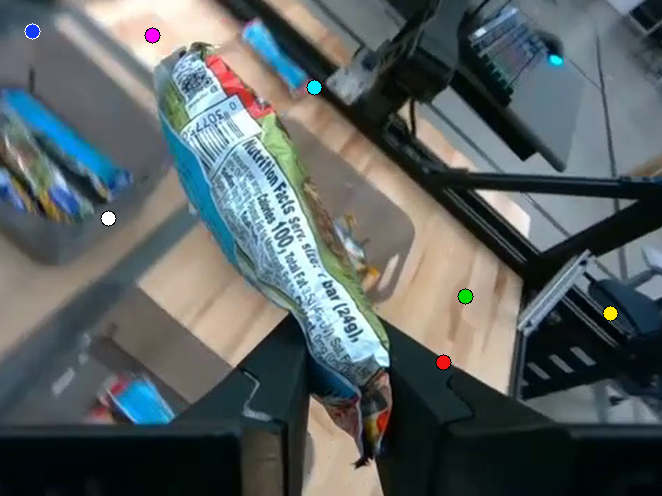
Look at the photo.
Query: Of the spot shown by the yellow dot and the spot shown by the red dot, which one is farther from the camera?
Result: The spot shown by the yellow dot, by depth.
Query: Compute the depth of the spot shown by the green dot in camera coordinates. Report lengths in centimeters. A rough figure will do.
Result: It's roughly 63 centimetres from the lens.
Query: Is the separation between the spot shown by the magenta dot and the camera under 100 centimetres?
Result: yes
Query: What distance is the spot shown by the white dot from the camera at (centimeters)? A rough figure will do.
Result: About 37 centimetres from the camera.
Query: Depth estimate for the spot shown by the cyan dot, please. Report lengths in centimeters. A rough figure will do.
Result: Somewhere near 68 centimetres.
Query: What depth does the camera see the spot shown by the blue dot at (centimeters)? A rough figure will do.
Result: Estimated at 38 centimetres.
